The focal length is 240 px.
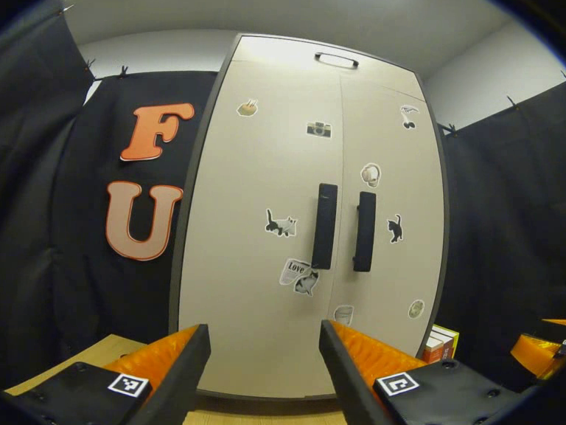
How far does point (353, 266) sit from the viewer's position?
352 millimetres

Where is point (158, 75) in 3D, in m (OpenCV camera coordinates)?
(-0.598, -0.787, 0.870)

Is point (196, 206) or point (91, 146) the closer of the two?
point (196, 206)

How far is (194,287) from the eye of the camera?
1.141 feet

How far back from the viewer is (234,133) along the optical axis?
39.8 cm

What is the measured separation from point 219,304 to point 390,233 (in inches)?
13.02

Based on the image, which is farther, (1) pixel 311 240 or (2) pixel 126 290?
(2) pixel 126 290

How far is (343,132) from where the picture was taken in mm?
423

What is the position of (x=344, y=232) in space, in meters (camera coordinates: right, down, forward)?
(0.104, 0.038, 0.387)

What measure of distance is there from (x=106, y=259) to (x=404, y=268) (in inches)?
38.34

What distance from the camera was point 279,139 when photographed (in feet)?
1.33

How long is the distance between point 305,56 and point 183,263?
591 mm

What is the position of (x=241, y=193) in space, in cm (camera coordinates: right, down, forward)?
(-6.7, -3.5, 37.8)

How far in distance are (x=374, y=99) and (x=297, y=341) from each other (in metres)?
0.59

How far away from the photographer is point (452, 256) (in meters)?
1.03

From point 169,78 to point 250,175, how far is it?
96.9 centimetres

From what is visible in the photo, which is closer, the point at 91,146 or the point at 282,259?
the point at 282,259

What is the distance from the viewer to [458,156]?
3.828 feet

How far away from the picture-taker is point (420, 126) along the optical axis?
1.497 feet

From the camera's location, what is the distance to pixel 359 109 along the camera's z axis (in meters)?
0.44

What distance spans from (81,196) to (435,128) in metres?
1.19
